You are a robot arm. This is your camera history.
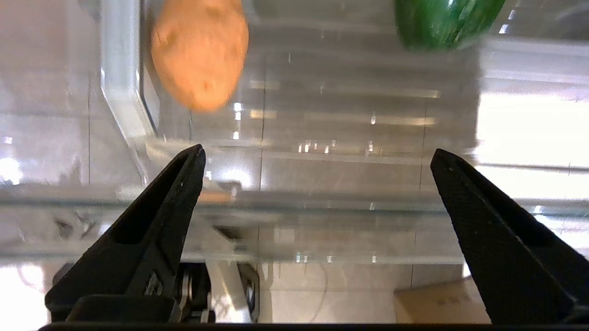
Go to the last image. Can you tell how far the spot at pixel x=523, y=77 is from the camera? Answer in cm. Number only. 33.7
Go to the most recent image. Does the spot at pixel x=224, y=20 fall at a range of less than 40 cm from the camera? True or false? True
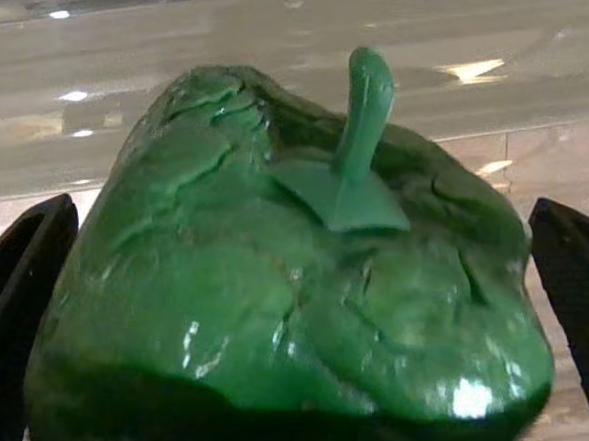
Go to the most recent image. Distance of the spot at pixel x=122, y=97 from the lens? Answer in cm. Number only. 20.1
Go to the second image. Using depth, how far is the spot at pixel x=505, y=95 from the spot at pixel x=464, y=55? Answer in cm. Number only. 2.2
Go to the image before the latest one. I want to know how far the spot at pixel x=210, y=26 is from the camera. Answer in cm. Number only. 19.8
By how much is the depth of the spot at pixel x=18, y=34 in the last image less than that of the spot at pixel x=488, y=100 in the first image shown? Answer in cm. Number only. 14.3
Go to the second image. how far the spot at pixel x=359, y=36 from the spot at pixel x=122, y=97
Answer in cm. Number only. 8.3
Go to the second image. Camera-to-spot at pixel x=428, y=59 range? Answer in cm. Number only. 20.9
